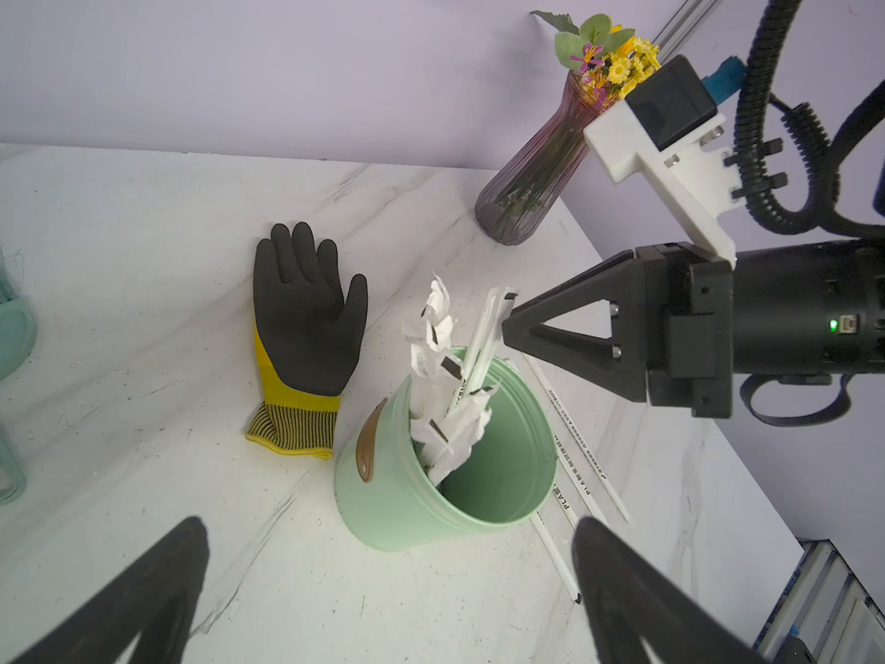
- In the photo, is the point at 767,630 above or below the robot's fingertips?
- The point at 767,630 appears below the robot's fingertips in the photo.
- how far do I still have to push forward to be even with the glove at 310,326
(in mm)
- The glove at 310,326 is 270 millimetres ahead.
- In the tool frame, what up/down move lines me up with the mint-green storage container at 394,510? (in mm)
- Move 114 millimetres down.
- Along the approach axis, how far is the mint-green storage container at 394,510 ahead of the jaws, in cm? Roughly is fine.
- 10 centimetres or so.
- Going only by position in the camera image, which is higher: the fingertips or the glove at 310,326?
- The glove at 310,326 is higher in the camera image.
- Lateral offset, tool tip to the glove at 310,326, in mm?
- Looks like 85 millimetres left.
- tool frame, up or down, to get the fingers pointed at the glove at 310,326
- Move the gripper down.
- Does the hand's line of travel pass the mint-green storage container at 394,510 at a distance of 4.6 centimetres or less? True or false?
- false
